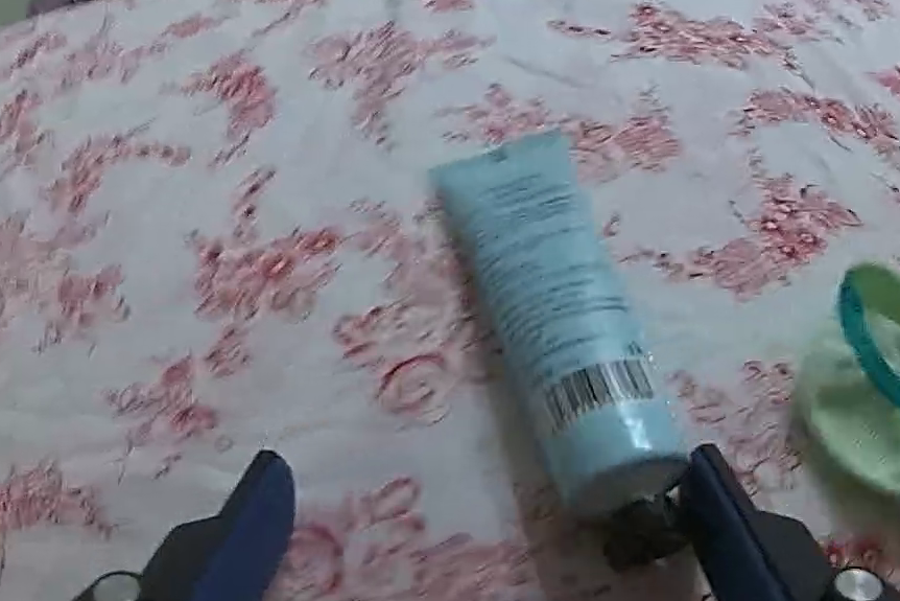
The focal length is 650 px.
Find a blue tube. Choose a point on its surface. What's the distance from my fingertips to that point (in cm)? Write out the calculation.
Where the fingertips would meet: at (489, 470), depth ≈ 13.1 cm
Blue tube: at (600, 419), depth ≈ 11.2 cm
Forward = object depth − fingertip depth = 11.2 − 13.1 = -1.9 cm
Right of the fingertips ≈ 2.0 cm
Down from the fingertips ≈ -1.4 cm
Straight-line distance = √(forward² + right² + down²) = √((-1.9)² + 2.0² + (-1.4)²) = 3.1 cm
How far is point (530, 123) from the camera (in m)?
0.19
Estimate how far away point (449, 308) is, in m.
0.15
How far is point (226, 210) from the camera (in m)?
0.17
